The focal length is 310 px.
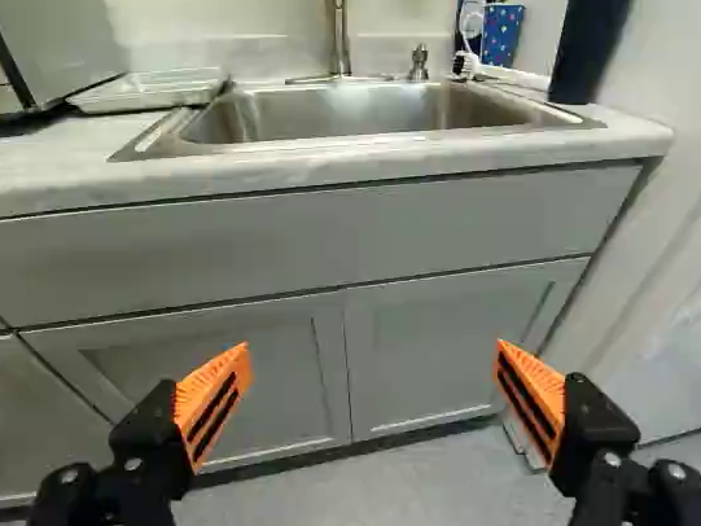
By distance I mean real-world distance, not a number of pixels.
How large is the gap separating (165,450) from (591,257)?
0.719 metres

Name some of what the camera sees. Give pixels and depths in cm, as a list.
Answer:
- smooth countertop [21, 171]: 35.3 cm
- brushed-metal sink [371, 109]: 76.8 cm
- tray [152, 93]: 54.5 cm
- matt dark tumbler [591, 38]: 46.7 cm

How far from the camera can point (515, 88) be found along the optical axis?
0.647 metres

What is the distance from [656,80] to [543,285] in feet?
1.153

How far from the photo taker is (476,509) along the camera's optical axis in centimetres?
71.6

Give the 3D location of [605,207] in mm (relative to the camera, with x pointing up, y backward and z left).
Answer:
(88, -467, -405)

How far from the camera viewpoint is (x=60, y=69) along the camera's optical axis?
53.5 cm

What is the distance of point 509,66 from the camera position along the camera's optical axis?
74.5 cm

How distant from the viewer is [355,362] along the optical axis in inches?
24.87

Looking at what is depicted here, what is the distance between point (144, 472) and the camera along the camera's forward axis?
0.330 ft

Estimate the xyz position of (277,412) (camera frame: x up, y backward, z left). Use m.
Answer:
(-0.353, -0.717, 0.169)

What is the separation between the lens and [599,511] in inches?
3.13

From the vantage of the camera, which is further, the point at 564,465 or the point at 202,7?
the point at 202,7

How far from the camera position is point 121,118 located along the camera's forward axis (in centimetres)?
51.8

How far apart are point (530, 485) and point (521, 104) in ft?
2.994

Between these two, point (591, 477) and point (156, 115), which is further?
point (156, 115)

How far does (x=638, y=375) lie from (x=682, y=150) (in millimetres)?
415

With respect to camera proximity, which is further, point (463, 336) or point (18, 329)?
point (463, 336)
